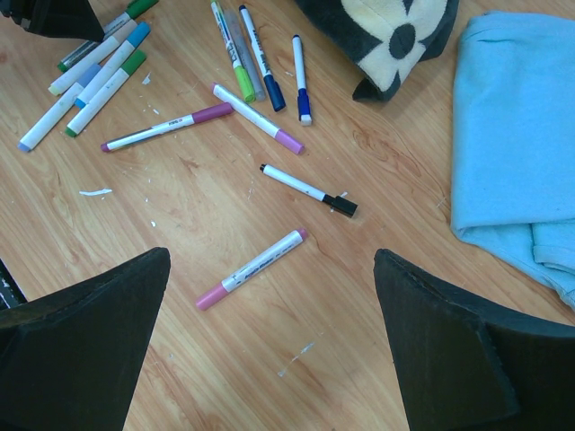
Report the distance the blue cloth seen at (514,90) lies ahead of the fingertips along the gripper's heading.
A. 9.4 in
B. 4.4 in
A

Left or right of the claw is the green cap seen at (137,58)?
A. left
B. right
A

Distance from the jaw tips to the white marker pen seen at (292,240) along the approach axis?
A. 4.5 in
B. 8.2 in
A

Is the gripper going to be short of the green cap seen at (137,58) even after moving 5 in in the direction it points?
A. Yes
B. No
A

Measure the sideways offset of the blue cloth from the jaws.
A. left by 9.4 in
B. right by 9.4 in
B

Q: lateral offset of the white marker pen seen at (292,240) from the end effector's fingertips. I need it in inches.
Right by 0.5 in.

